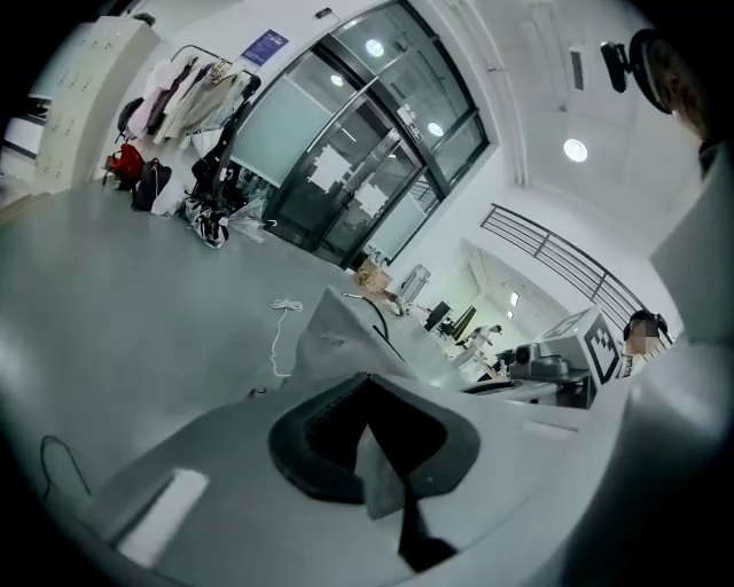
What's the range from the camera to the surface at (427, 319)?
5.33 metres.
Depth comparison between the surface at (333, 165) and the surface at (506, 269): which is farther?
The surface at (506, 269).
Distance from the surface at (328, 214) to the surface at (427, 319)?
4.31 metres.
